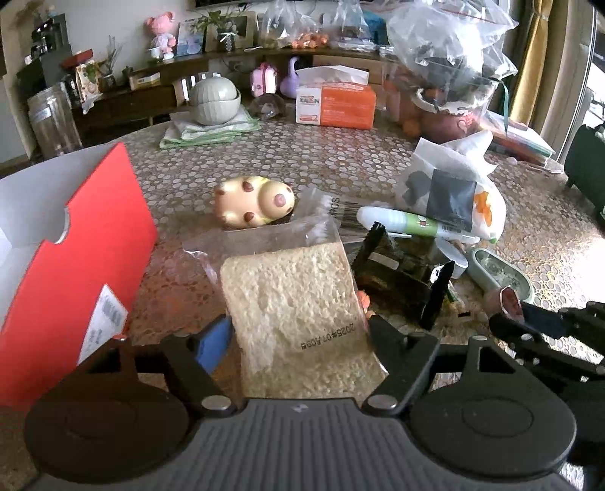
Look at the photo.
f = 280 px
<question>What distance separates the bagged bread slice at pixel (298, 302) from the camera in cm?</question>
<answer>approximately 15.1cm</answer>
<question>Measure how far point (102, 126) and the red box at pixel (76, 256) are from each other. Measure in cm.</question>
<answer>approximately 218.0cm</answer>
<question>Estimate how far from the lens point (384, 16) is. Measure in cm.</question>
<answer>approximately 33.2cm</answer>
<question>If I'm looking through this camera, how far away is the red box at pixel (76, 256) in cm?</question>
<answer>approximately 13.7cm</answer>
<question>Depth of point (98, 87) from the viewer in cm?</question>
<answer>approximately 152.9cm</answer>
